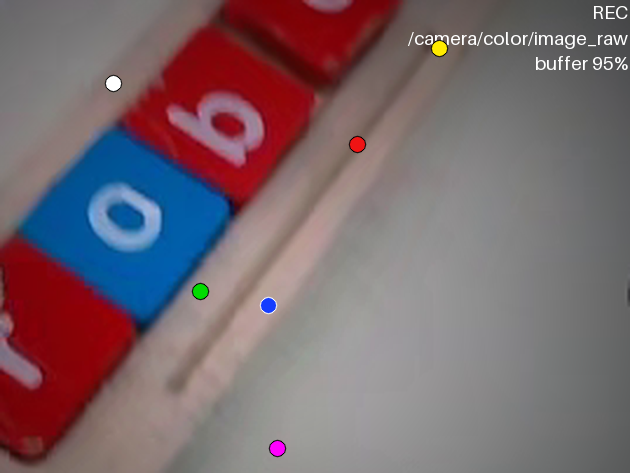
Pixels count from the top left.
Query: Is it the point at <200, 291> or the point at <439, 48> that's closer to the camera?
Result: The point at <200, 291> is the nearer one.
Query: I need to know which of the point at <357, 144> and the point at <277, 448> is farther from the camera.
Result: The point at <357, 144> is deeper.
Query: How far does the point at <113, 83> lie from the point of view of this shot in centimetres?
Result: That's 19.4 cm.
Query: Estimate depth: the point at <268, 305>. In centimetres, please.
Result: Somewhere near 18.3 cm.
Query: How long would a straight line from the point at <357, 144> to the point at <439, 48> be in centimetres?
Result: It comes to 3.5 cm.
